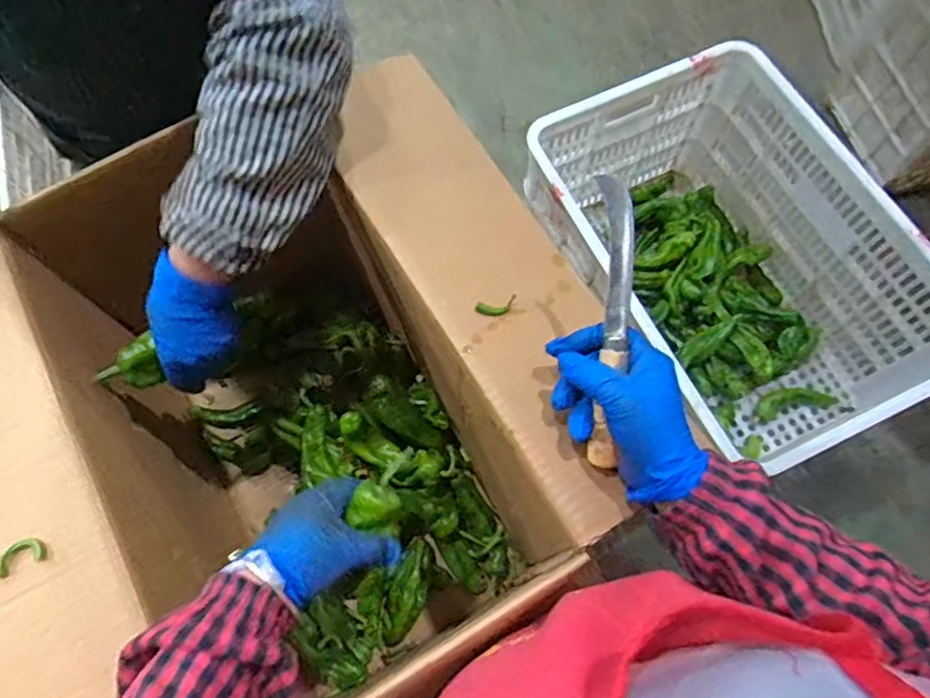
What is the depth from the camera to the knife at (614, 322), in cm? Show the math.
Edges: (616, 176), (605, 470)
Real span across the line of sight ≈ 20.7 cm
Apparent span = √((616 - 605)² + (470 - 176)²) = 294 px
Focal length ≈ 640 px
Distance from the camera = focal length × real span / apparent span = 640 × 20.7 / 294 = 45.1 cm
